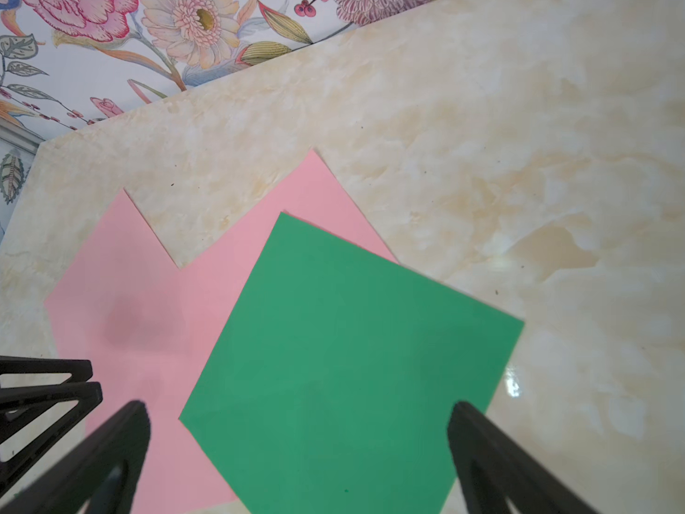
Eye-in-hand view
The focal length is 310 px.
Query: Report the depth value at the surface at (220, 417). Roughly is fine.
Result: 0.24 meters
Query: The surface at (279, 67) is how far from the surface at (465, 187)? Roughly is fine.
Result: 0.24 meters
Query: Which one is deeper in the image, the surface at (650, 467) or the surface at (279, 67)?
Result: the surface at (279, 67)
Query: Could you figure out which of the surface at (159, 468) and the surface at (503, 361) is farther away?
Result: the surface at (159, 468)
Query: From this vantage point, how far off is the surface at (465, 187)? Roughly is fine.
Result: 0.23 meters
